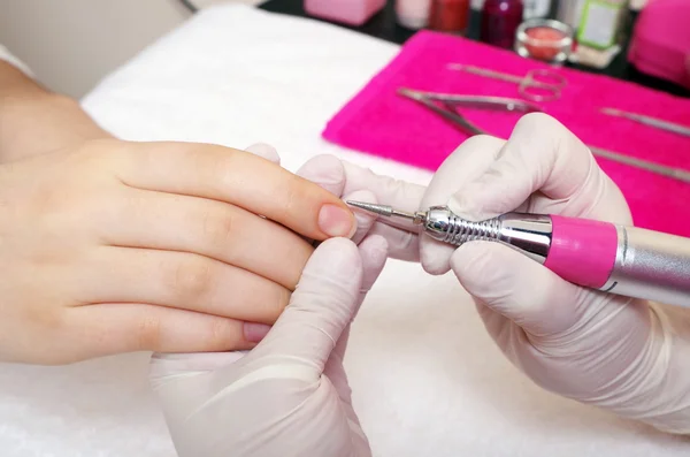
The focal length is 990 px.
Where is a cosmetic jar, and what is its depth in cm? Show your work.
Pixel: (544, 40)
Edge pixels: (515, 36), (572, 44)
Size in pixels = sqrt((572 - 515)**2 + (44 - 36)**2) = 58 px
True size ~ 3.1 cm
Distance = focal length * true size / size in pixels = 990 * 3.1 / 58 = 52.9 cm
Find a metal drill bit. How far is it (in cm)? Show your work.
Pixel: (389, 211)
Edge pixels: (345, 202), (426, 219)
Size in pixels = sqrt((426 - 345)**2 + (219 - 202)**2) = 83 px
True size ~ 2.6 cm
Distance = focal length * true size / size in pixels = 990 * 2.6 / 83 = 31.0 cm
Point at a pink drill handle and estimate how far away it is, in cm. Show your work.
Pixel: (621, 259)
Edge pixels: (551, 242), (689, 276)
Size in pixels = sqrt((689 - 551)**2 + (276 - 242)**2) = 142 px
True size ~ 4.3 cm
Distance = focal length * true size / size in pixels = 990 * 4.3 / 142 = 30.0 cm
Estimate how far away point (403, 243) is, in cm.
34.9
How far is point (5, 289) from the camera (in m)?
0.33
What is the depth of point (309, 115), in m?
0.48
